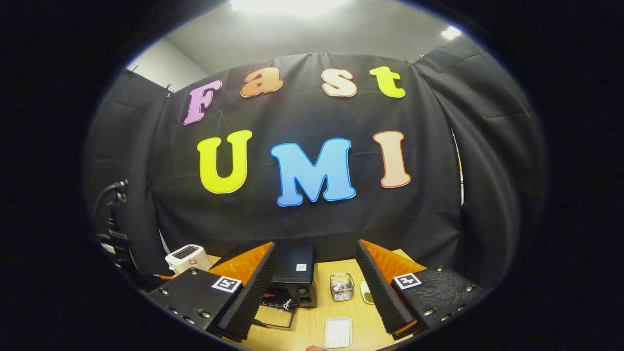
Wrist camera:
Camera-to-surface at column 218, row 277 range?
2.5 inches.
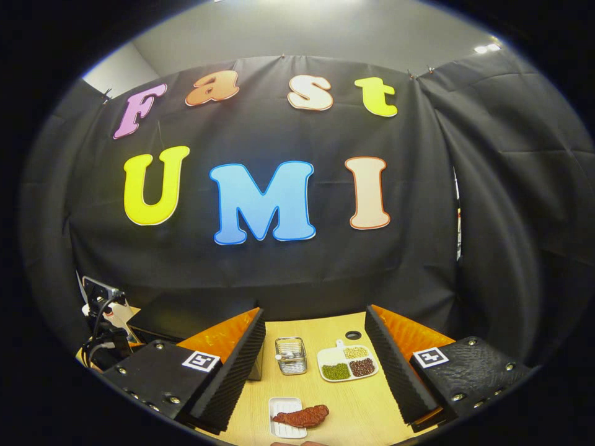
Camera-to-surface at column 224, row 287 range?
25.4 inches.
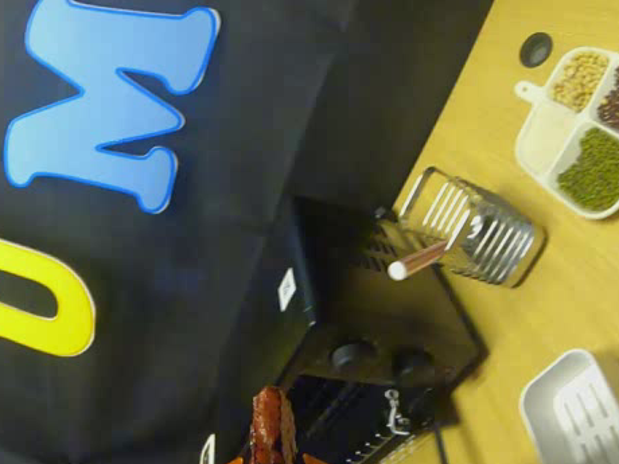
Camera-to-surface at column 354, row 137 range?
23.6 inches.
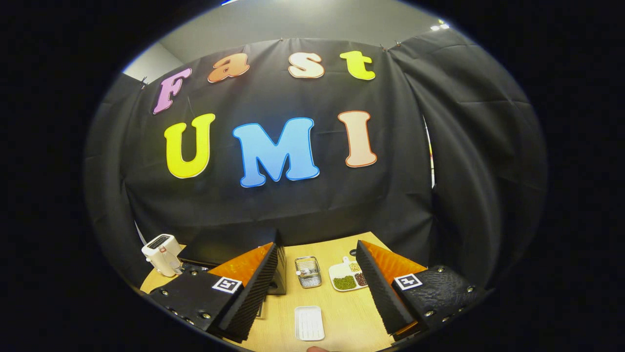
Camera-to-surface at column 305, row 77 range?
23.5 inches.
